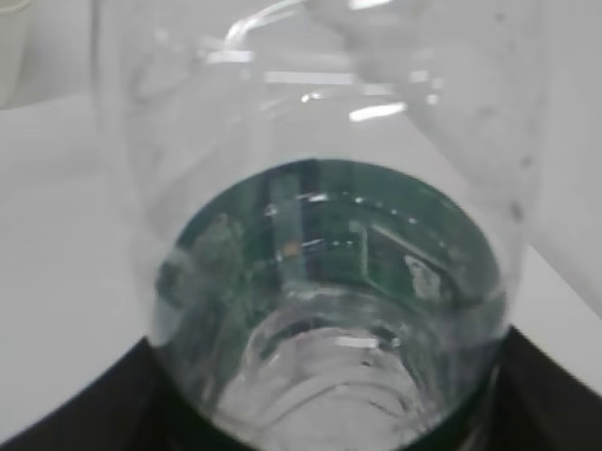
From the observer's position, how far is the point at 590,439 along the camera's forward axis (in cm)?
7.1

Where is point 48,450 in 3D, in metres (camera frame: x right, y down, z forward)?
(-0.028, 0.025, 0.072)

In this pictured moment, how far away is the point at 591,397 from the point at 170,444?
0.06 meters

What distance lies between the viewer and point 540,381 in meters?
0.09

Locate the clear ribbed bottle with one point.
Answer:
(329, 199)

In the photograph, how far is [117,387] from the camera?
8.7 cm

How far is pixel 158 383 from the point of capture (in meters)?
0.09

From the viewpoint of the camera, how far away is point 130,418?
7.9cm

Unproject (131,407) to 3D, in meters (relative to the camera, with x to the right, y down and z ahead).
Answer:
(-0.022, 0.023, 0.082)

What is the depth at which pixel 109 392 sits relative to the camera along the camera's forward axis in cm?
8.6

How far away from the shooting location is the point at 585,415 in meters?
0.08

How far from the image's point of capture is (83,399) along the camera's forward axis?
0.08 meters
